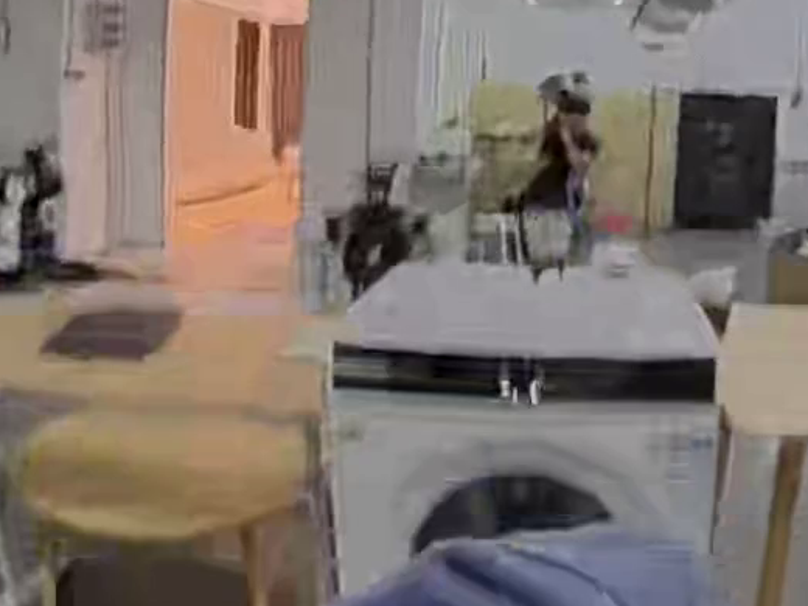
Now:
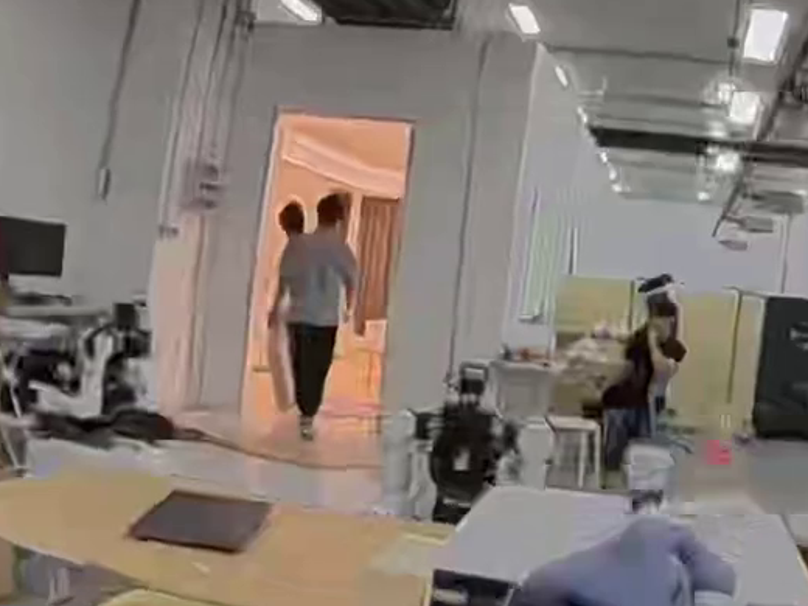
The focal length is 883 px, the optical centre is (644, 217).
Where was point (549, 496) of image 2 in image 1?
[459, 272]
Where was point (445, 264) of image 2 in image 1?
[354, 78]
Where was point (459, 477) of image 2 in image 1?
[371, 269]
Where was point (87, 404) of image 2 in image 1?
[6, 254]
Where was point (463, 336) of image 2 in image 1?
[377, 145]
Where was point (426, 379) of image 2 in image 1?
[337, 184]
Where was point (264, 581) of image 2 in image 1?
[179, 378]
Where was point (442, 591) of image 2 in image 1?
[354, 365]
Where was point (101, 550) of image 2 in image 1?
[20, 372]
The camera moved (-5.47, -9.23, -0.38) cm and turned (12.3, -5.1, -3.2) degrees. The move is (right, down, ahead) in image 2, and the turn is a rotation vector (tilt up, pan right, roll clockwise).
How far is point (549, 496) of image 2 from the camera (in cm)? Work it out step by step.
Match in image 1: (459, 272)
Lens distortion: too large to triangulate
Estimated depth ≈ 174.9 cm
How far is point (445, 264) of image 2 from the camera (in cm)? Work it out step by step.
Match in image 1: (354, 78)
Lens distortion: too large to triangulate
Estimated depth ≈ 624.9 cm
